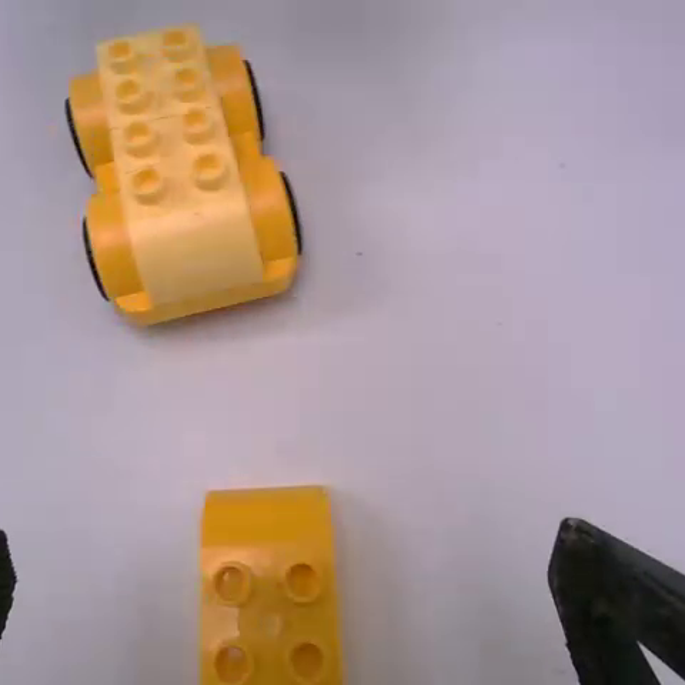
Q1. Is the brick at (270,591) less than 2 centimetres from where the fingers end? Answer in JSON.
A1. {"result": false}

